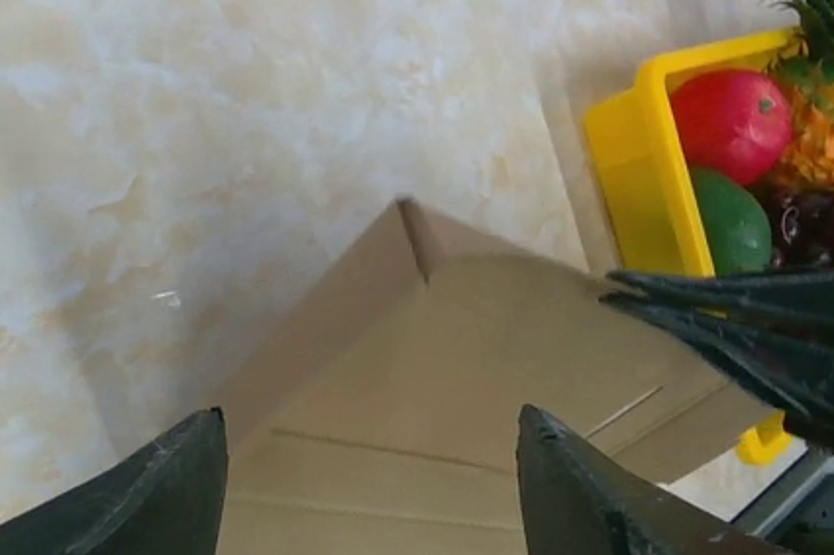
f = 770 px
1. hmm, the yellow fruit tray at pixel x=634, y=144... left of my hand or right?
Hmm, right.
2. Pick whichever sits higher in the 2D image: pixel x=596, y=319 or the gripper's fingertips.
In the 2D image, pixel x=596, y=319 appears higher than the gripper's fingertips.
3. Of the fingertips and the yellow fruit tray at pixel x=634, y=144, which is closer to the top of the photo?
The yellow fruit tray at pixel x=634, y=144 is nearer the top of the photo than the fingertips.
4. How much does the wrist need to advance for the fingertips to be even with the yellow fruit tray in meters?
0.288 m along the approach axis.
